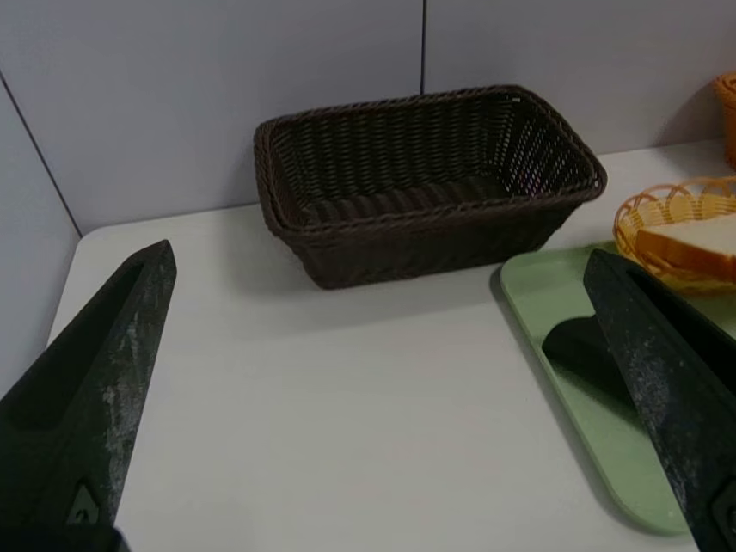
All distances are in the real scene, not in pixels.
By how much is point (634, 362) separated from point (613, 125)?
63.9 cm

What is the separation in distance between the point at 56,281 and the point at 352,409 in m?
0.36

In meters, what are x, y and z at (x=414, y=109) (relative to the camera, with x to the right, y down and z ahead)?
(0.047, -0.172, 0.579)

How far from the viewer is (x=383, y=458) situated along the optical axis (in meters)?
0.40

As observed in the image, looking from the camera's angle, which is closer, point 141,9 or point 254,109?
point 141,9

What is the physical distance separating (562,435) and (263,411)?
0.23m

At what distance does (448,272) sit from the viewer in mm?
541

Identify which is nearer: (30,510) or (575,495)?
(30,510)

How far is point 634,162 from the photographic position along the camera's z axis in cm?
66.5

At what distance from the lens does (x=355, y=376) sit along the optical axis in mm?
456

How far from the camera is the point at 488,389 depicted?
1.452ft

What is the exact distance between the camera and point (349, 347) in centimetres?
47.9

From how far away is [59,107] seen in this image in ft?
1.70

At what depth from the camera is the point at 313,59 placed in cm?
53.9

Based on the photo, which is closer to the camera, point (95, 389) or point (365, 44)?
point (95, 389)

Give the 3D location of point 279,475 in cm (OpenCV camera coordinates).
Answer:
(-6.4, 14.4, 39.6)

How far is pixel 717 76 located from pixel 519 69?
24.0cm

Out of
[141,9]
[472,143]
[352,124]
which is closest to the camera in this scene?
[141,9]

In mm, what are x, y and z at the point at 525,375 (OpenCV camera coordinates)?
(126, 80, 452)

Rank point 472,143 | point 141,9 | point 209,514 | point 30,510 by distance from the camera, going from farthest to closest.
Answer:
point 472,143, point 141,9, point 209,514, point 30,510

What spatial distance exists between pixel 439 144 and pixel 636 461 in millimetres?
363

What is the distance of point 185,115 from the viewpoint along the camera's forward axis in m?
0.55

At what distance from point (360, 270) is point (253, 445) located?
0.595 feet
